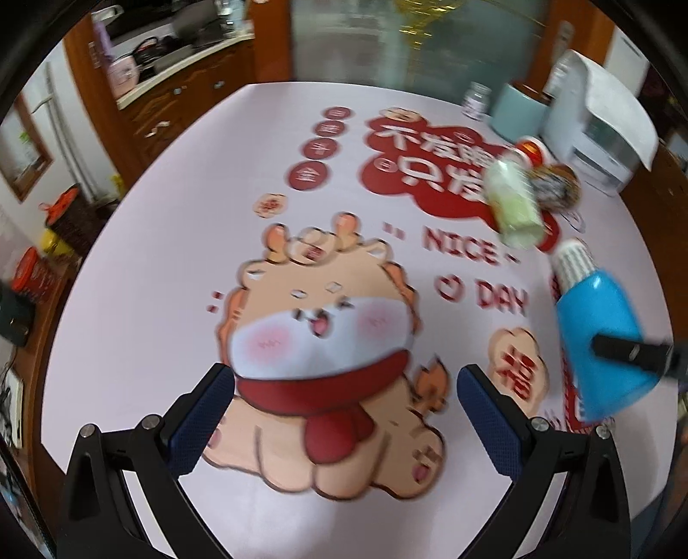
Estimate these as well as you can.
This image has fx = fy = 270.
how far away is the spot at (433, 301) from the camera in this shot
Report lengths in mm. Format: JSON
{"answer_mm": 239}
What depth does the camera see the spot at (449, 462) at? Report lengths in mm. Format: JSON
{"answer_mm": 173}
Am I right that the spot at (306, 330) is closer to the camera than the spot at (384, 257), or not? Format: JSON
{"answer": true}
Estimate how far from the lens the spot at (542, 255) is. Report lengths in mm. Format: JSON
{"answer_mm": 275}
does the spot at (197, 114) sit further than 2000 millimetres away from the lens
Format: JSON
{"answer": false}
